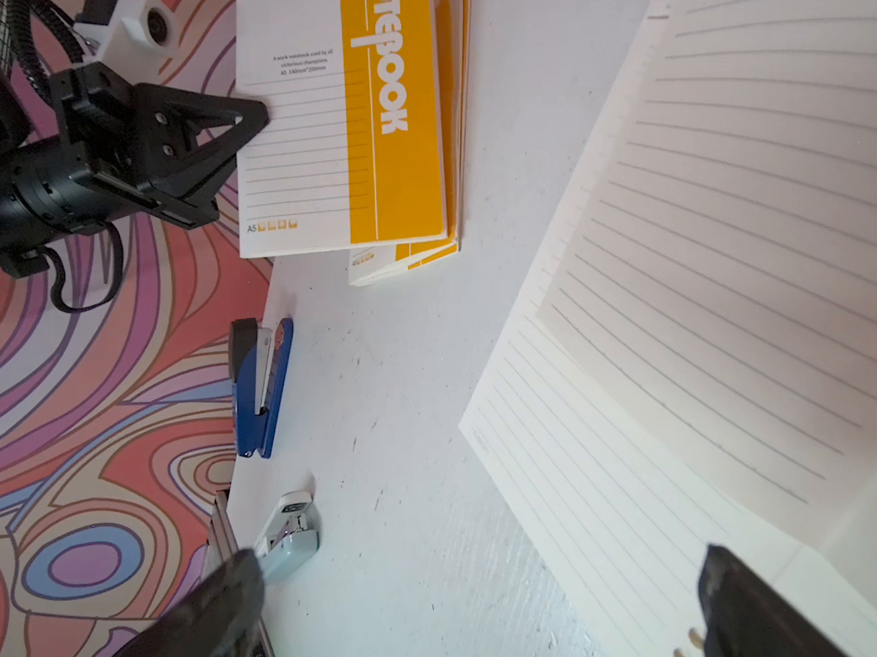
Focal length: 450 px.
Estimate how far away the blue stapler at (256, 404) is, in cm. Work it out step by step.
True span ≈ 13.4 cm
Endpoints: (254, 453), (261, 328)
Apparent span = √((261 - 254)² + (453 - 328)²) = 125 px
Distance from the camera = focal length × true span / apparent span = 450 × 13.4 / 125 = 48.2 cm
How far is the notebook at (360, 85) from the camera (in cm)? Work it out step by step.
True span ≈ 14.2 cm
Endpoints: (238, 93), (437, 81)
Apparent span = √((437 - 238)² + (93 - 81)²) = 199 px
Distance from the camera = focal length × true span / apparent span = 450 × 14.2 / 199 = 32.1 cm
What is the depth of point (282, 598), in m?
0.439
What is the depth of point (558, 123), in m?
0.246
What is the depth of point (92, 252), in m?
0.546
